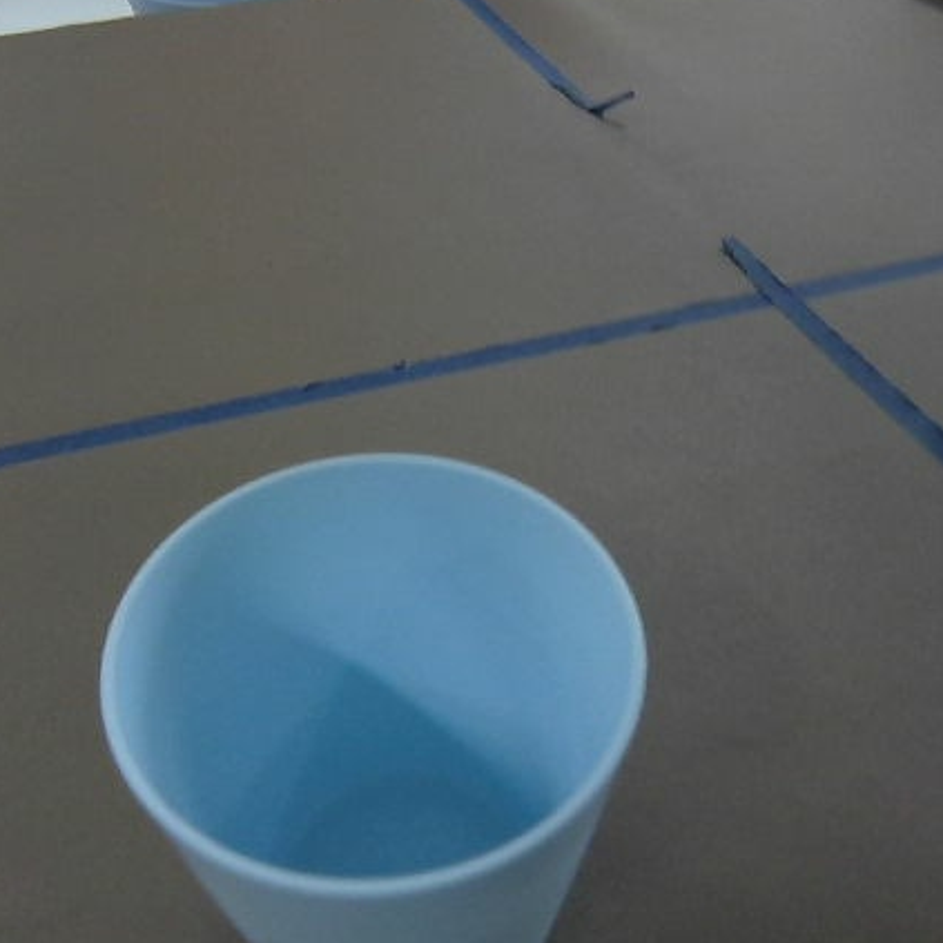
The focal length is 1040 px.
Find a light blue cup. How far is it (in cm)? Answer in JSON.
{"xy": [377, 665], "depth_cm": 20.4}
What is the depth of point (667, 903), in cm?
20.1
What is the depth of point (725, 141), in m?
0.448
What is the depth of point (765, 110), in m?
0.469
